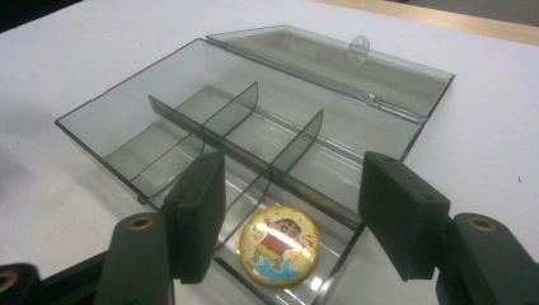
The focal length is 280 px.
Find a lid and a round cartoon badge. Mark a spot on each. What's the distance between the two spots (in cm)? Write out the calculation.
Lid: pixel (395, 84), depth ≈ 24.6 cm
Round cartoon badge: pixel (280, 239), depth ≈ 14.8 cm
Offset in the image plane ≈ 15.2 cm
Depth offset = 24.6 - 14.8 = 9.8 cm
Total distance = √(offset in the image plane² + depth offset²) = √(15.2² + 9.8²) = 18.1 cm
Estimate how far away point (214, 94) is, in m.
0.25
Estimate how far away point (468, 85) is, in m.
0.24
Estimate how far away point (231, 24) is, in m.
0.34
